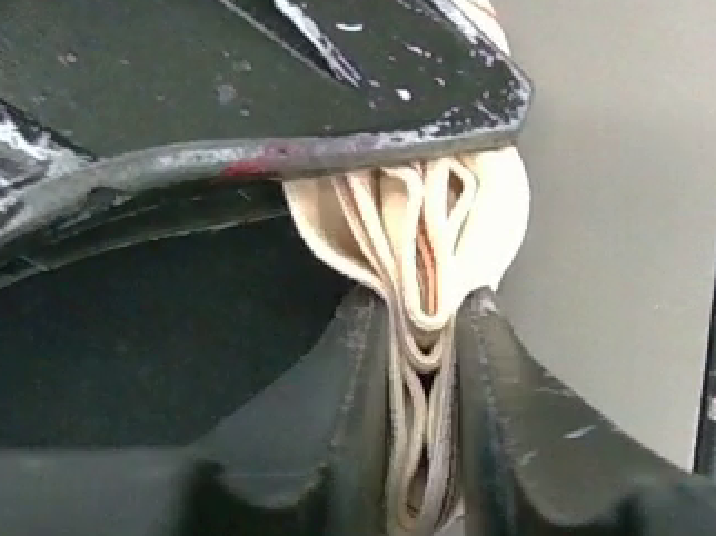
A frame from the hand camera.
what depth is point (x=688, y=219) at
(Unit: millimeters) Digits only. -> 158
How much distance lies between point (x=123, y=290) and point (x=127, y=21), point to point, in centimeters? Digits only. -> 9.3
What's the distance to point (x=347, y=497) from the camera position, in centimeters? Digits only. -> 7.3
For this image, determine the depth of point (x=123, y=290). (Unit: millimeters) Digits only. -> 187
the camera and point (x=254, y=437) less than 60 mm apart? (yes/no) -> no
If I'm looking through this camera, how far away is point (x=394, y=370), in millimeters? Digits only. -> 125
